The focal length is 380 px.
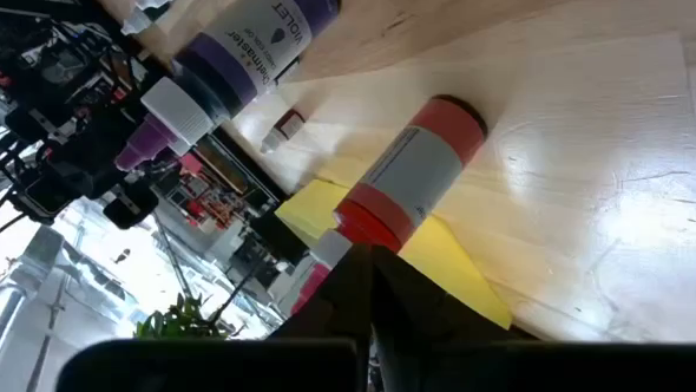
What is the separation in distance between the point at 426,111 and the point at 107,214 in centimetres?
50.3

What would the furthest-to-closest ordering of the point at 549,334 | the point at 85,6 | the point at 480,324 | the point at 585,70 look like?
the point at 85,6 → the point at 549,334 → the point at 585,70 → the point at 480,324

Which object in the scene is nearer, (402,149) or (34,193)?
(402,149)

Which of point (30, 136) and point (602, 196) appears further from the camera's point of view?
point (30, 136)

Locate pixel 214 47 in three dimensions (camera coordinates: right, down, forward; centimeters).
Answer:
(-5.3, -5.9, 15.0)

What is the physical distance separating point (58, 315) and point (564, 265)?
3.712 meters

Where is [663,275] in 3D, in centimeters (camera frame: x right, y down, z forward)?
(15.3, 3.8, 18.6)

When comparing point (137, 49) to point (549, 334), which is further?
point (137, 49)

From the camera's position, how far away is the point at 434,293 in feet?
0.242

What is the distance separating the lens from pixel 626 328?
245 millimetres

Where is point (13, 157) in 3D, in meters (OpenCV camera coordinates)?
(-0.423, -0.049, 0.469)

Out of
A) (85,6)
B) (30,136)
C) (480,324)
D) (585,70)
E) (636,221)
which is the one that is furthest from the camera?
(85,6)

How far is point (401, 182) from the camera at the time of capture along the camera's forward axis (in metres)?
0.179

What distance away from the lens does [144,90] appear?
0.625m

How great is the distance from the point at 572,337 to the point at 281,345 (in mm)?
355

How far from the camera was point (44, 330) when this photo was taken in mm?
2820

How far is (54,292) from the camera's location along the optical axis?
292.8 centimetres

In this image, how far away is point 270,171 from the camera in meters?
0.695

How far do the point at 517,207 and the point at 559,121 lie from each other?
7.8 cm

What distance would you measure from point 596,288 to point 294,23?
231 millimetres

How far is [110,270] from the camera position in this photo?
120.48 inches

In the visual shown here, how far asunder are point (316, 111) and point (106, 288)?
3.552 metres

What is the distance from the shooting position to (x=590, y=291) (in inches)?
9.56
